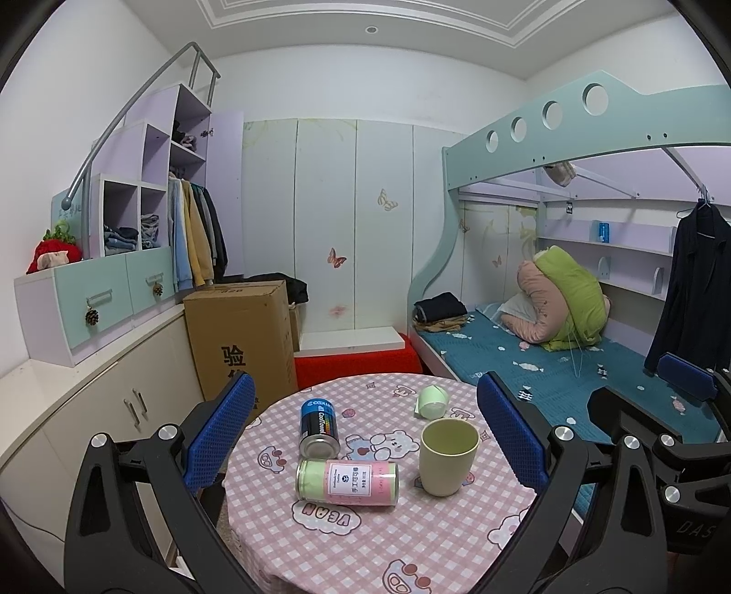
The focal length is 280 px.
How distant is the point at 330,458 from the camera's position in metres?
0.393

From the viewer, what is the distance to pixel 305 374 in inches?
61.08

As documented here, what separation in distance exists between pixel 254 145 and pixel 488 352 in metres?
1.941

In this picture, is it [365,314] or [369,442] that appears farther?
[365,314]

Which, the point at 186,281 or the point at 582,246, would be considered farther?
the point at 582,246

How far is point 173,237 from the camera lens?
3.643 ft

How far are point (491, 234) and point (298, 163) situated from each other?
1498mm

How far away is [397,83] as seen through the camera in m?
1.645

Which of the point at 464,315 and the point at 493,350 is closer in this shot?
the point at 493,350

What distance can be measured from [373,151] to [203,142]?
116.9 cm

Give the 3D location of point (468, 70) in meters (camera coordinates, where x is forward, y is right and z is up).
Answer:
(1.686, 0.872, 1.900)

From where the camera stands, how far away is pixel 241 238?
1.661m

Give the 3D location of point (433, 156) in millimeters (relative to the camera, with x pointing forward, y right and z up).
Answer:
(1793, 481, 989)

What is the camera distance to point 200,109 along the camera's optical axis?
1286 millimetres

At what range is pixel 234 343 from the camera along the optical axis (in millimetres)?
1115

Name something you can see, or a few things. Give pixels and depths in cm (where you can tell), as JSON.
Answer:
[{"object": "small mint-green cup", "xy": [431, 402], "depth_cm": 49.7}, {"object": "pale yellow-green cup", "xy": [449, 456], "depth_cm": 28.4}, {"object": "pink-and-green canister", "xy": [347, 482], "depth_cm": 29.7}, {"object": "bunk bed", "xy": [571, 365], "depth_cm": 113.8}, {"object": "cardboard box", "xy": [240, 338], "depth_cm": 111.5}, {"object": "pink checked cloth", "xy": [366, 539]}]

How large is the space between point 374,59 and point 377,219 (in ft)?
4.292

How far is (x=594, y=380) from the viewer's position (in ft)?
3.147
